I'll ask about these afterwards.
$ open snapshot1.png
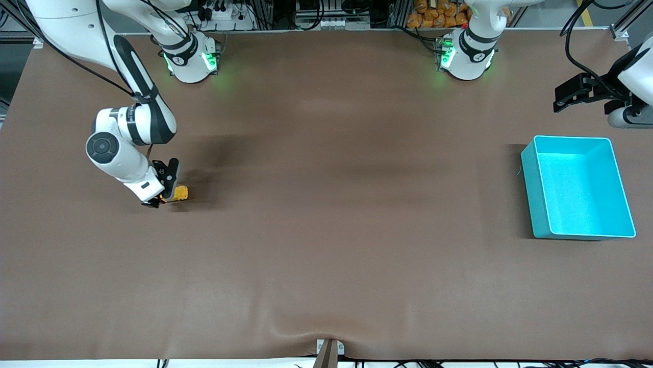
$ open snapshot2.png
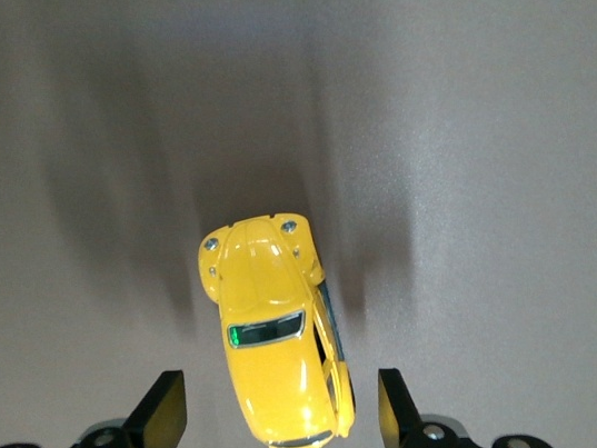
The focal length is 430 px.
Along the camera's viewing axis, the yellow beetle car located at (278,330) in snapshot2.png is 145mm out.
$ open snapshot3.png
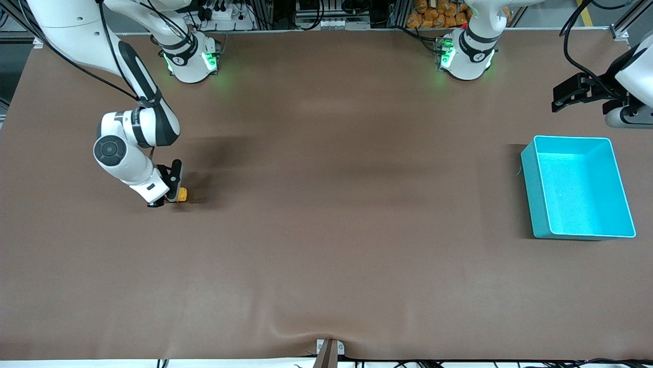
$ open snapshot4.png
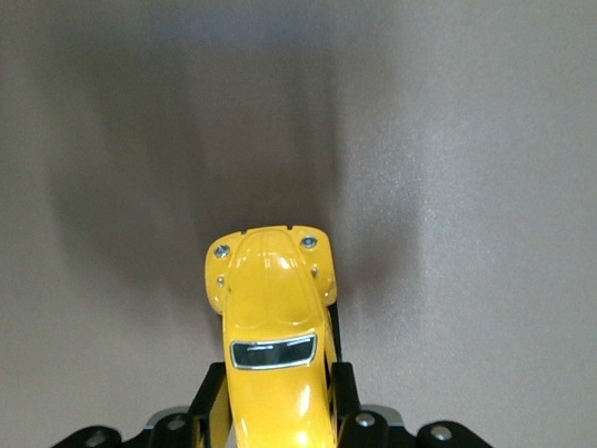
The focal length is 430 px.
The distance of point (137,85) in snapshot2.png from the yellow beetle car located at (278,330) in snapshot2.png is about 110mm.
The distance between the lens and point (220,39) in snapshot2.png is 164mm.
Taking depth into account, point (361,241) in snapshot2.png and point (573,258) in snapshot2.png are 88mm apart.
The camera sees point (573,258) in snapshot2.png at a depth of 174mm.
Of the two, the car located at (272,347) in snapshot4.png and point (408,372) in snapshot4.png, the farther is point (408,372) in snapshot4.png.
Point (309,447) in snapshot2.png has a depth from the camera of 158mm.
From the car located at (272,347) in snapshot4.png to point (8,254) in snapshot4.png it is 118mm.
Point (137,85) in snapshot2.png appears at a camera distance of 170mm.
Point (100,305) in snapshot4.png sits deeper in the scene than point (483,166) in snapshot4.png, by 24mm.
